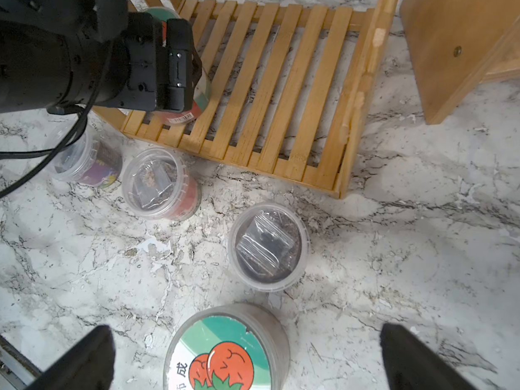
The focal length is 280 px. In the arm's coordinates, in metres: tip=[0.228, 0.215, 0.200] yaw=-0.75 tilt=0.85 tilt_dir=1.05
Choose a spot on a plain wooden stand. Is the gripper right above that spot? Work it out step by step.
Plain wooden stand: at (516, 5)
Where the gripper would land: (292, 314)
Gap right in the picture ≈ 0.157 m
Gap up in the picture ≈ 0.171 m
Picture right, in the arm's axes = (cos(yaw), sin(yaw)) = (cos(-0.75), sin(-0.75)) = (0.732, -0.682)
Picture up, in the arm's axes = (-sin(yaw), cos(yaw)) = (0.682, 0.732)
Move = gap right × picture right + gap up × picture up = 0.157 × (0.732, -0.682) + 0.171 × (0.682, 0.732) = (0.232, 0.018) m
Target = tip + move = (0.228, 0.215) + (0.232, 0.018) = (0.460, 0.233) m
Length of the move = √(0.232² + 0.018²) = 0.233 m
Lined up (within 0.02 m)? 0.233 ≥ 0.02, so no
